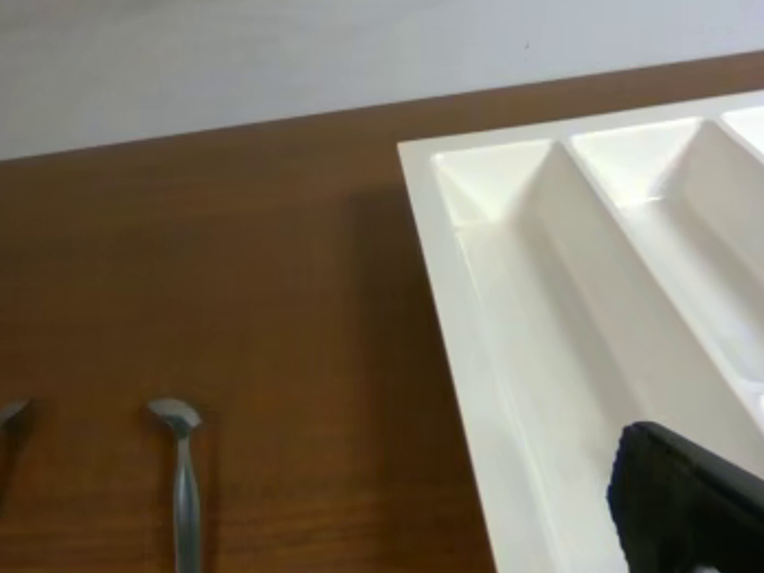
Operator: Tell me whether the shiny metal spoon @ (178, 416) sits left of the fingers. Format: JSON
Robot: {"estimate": true}
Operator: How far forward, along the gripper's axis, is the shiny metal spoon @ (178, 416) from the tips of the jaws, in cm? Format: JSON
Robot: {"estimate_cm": 18.5}
